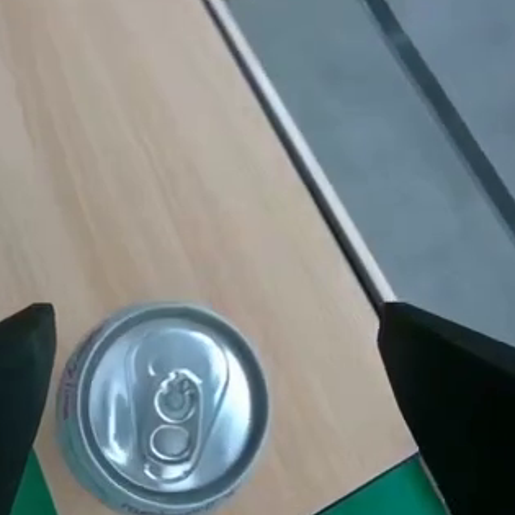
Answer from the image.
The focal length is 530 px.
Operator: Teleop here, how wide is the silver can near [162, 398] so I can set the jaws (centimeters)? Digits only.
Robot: 5.7
